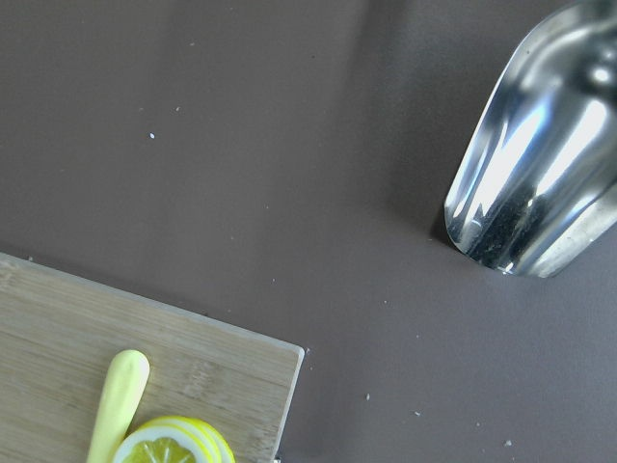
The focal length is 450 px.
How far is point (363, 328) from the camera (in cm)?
26.2
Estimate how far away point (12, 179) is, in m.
0.290
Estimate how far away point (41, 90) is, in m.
0.292
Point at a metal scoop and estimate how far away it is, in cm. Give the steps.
Position in the image: (532, 197)
Opposite edges: (530, 32), (530, 274)
Span in the image = 274 − 32 = 242 px
Real span ≈ 12.3 cm
Depth = focal length × real span / span in the image = 450 × 12.3 / 242 = 22.9 cm
